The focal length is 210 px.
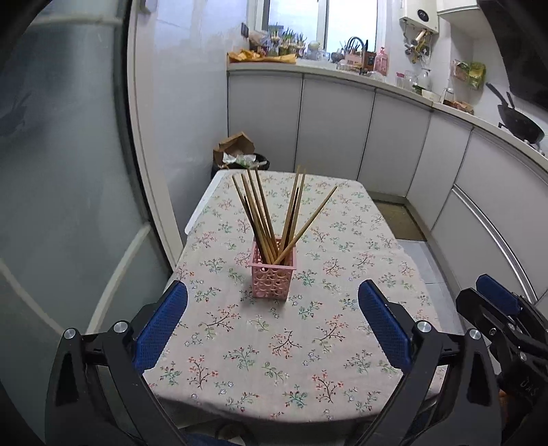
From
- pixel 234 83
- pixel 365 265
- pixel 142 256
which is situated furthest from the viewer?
pixel 234 83

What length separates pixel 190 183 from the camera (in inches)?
30.64

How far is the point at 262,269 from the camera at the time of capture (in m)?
0.350

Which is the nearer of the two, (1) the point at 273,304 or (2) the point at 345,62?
(1) the point at 273,304

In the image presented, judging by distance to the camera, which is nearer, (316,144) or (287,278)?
(287,278)

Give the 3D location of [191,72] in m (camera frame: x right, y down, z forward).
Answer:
(-0.298, -0.547, 0.570)

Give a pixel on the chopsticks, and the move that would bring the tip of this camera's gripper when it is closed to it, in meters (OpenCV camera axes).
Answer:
(266, 215), offset (-0.012, -0.050, 0.237)

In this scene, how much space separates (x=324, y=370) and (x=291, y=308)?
0.448ft

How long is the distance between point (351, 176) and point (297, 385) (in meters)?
1.204

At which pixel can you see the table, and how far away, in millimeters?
(342, 387), 254 millimeters

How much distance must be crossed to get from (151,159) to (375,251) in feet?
1.839

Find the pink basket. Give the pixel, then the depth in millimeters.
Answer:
(273, 274), 351 millimeters

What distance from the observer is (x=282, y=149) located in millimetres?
1172

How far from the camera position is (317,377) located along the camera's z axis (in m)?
0.273

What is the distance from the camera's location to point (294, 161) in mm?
1213

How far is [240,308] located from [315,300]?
0.488ft

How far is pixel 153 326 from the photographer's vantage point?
0.241 feet

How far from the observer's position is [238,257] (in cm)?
48.1

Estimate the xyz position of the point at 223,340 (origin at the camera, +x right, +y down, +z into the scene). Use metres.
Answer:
(-0.087, 0.198, 0.317)

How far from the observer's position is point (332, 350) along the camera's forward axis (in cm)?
31.2
